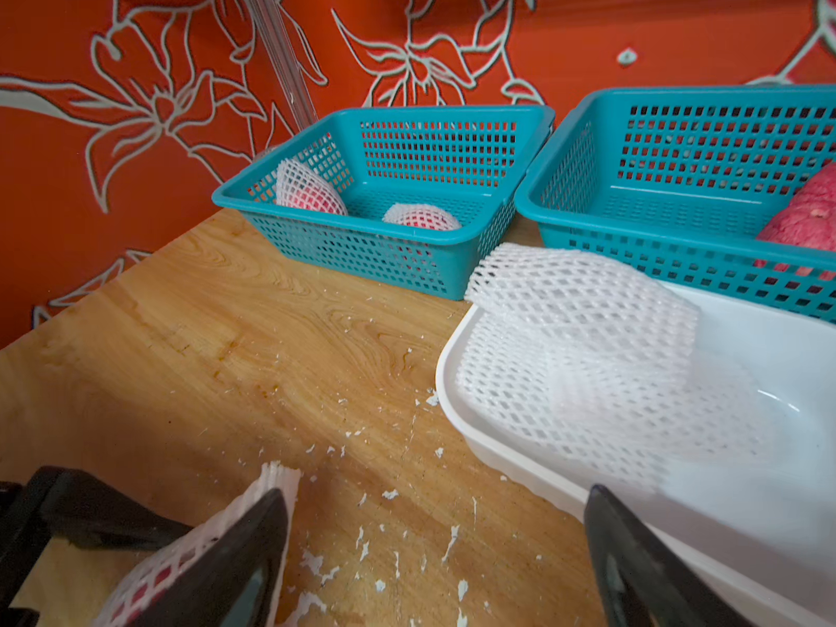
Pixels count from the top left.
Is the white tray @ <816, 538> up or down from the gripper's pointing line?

Go down.

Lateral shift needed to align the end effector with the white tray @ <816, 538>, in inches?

Around 8.3 in to the right.

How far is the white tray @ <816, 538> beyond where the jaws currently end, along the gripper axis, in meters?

It's 0.060 m.

